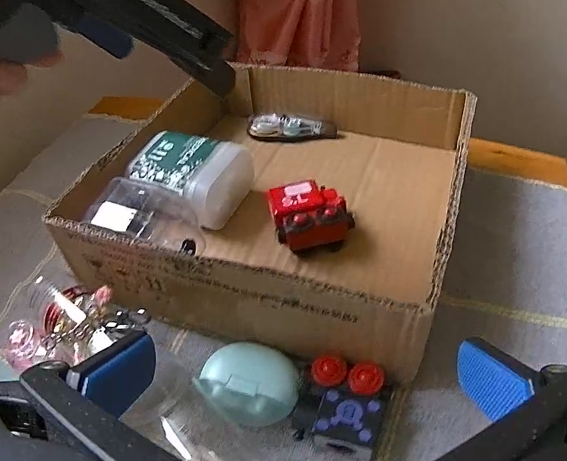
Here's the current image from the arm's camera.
I need to know which is nearer the camera, the red toy vehicle at <312, 216> or the mint egg-shaped case at <246, 394>. Answer in a sentence.
Between the red toy vehicle at <312, 216> and the mint egg-shaped case at <246, 394>, the one that comes first in depth is the mint egg-shaped case.
How far away from the viewer does the open cardboard box at <262, 292> sit? Answer in a sentence.
In camera coordinates, the open cardboard box at <262, 292> has a depth of 24.5 cm.
Calculate the distance from the red toy vehicle at <312, 216> to the green label at <187, 170>. Answer in a sentence.
The segment joining the red toy vehicle at <312, 216> and the green label at <187, 170> has a length of 9.8 cm.
How far does the camera sit from the green label at <187, 170>? Answer in a sentence.
The scene depth at the green label at <187, 170> is 33.6 cm.
How far is the surface at <487, 391> from me, looking through this camera? Answer in a sentence.
Relative to the camera, the surface at <487, 391> sits at a depth of 10.9 cm.
From the correction tape at <290, 128>, how far is the open cardboard box at <262, 292>? Answer in a sentence.
The segment joining the correction tape at <290, 128> and the open cardboard box at <262, 292> has a length of 23.2 cm.
For this image, determine the depth of the surface at <449, 304>. Answer in a sentence.
The surface at <449, 304> appears at a camera distance of 31.0 cm.
